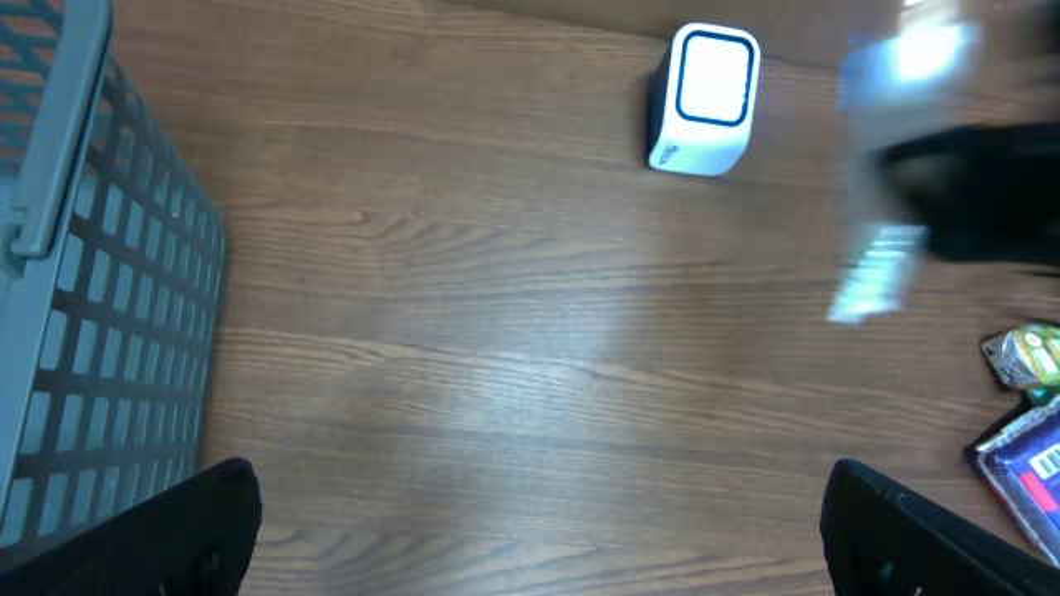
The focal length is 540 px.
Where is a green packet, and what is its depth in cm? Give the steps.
Location: (1021, 353)
Edges: (1021, 326), (1021, 389)
Span in the image = 389 − 326 = 63 px
Real span ≈ 6.3 cm
Depth = focal length × real span / span in the image = 540 × 6.3 / 63 = 54.0 cm
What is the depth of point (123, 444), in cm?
31.0
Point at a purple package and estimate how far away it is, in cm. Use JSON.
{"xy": [1017, 456], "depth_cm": 50.3}
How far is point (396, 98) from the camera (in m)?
0.548
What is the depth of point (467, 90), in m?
0.560
